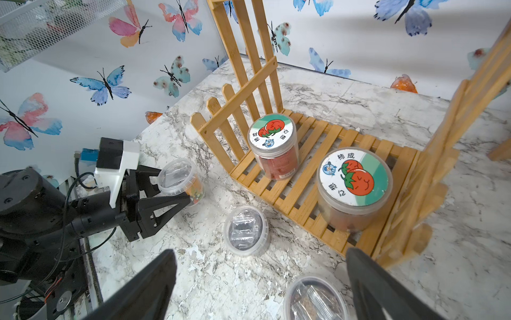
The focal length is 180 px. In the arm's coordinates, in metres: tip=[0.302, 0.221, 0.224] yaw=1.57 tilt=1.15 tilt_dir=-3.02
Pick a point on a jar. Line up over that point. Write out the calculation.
Jar: at (354, 177)
Where the gripper would land: (291, 289)
Gap right in the image: about 0.093 m
Gap up in the image: about 0.102 m
Image right, in the arm's axes = (cos(yaw), sin(yaw)) = (cos(1.57), sin(1.57)) = (0.001, 1.000)
Image up, in the arm's axes = (-sin(yaw), cos(yaw)) = (-1.000, 0.001)
Move = gap right * image right + gap up * image up = 0.093 * (0.001, 1.000) + 0.102 * (-1.000, 0.001) = (-0.102, 0.093) m
Target = tip + move = (0.302, 0.221) + (-0.102, 0.093) = (0.200, 0.314) m
Length of the move = sqrt((-0.102)^2 + 0.093^2) = 0.138 m
Lined up before moving (within 0.02 m)? 0.138 >= 0.02, so no
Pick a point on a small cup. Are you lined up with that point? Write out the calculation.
Small cup: at (178, 177)
Where the gripper would land: (291, 289)
Gap right in the image: about -0.177 m
Gap up in the image: about 0.151 m
Image right, in the arm's axes = (cos(yaw), sin(yaw)) = (cos(1.57), sin(1.57)) = (0.001, 1.000)
Image up, in the arm's axes = (-sin(yaw), cos(yaw)) = (-1.000, 0.001)
Move = gap right * image right + gap up * image up = -0.177 * (0.001, 1.000) + 0.151 * (-1.000, 0.001) = (-0.151, -0.177) m
Target = tip + move = (0.302, 0.221) + (-0.151, -0.177) = (0.151, 0.044) m
Length of the move = sqrt((-0.151)^2 + (-0.177)^2) = 0.233 m
Lined up (within 0.02 m)? 0.233 >= 0.02, so no
